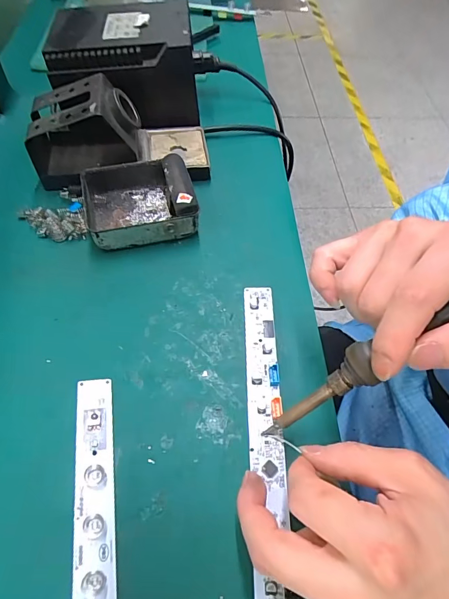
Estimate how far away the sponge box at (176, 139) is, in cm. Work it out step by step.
Edge pixels: (141, 150), (206, 147)
Physical size ≈ 6.8 cm
Size in pixels = √((206 - 141)² + (150 - 147)²) = 65 px
Focal length ≈ 370 px
Distance = focal length × physical size / size in pixels = 370 × 6.8 / 65 = 38.7 cm
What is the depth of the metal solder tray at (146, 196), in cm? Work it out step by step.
Edge pixels: (85, 216), (195, 194)
Physical size ≈ 10.0 cm
Size in pixels = √((195 - 85)² + (216 - 194)²) = 112 px
Distance = focal length × physical size / size in pixels = 370 × 10.0 / 112 = 33.0 cm
